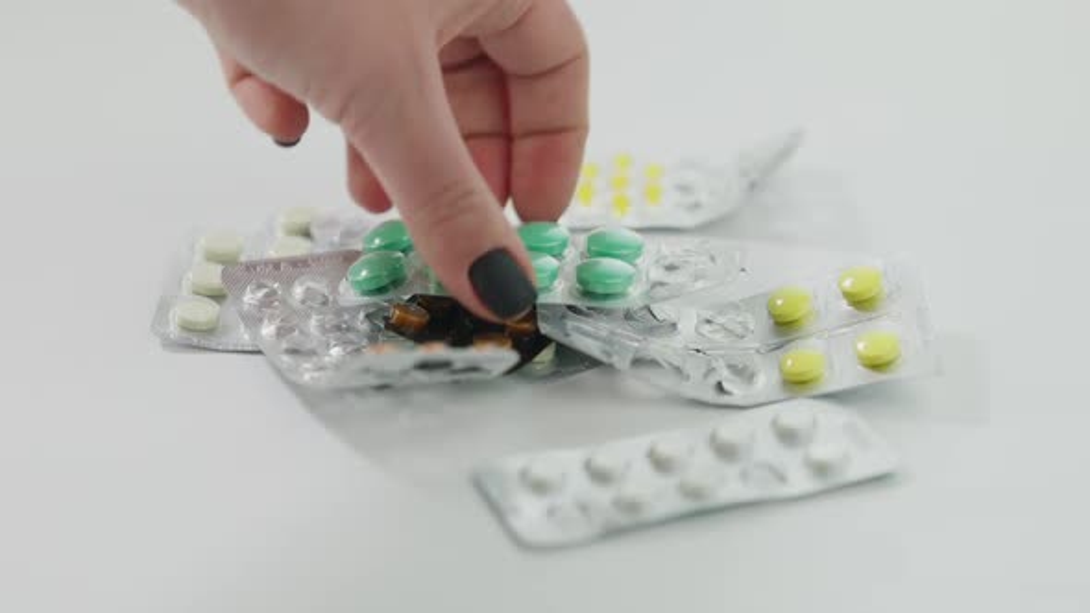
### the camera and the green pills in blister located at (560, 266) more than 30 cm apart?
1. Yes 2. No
1

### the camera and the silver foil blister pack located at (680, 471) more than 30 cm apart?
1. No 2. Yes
2

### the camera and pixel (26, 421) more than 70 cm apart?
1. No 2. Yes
1

